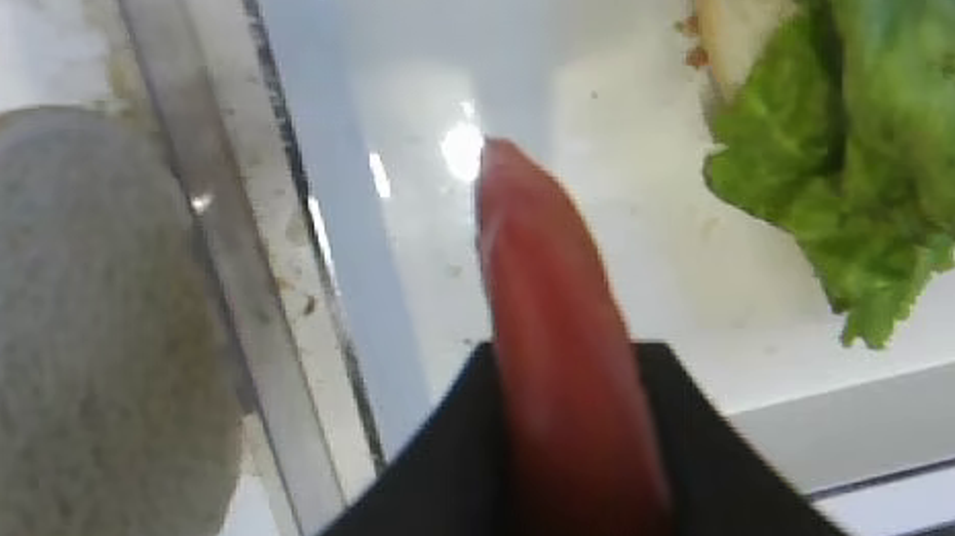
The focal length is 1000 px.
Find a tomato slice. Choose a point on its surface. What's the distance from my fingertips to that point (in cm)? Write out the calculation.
Where the fingertips would meet: at (575, 415), depth ≈ 12.1 cm
Tomato slice: at (594, 522), depth ≈ 8.8 cm
Ahead = object depth - fingertip depth = 8.8 - 12.1 = -3.3 cm
Right of the fingertips ≈ 0.1 cm
Down from the fingertips ≈ 0.2 cm
Straight-line distance = √(ahead² + right² + down²) = √((-3.3)² + 0.1² + 0.2²) = 3.3 cm
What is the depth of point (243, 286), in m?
0.220
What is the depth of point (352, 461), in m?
0.238
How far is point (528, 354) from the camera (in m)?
0.096
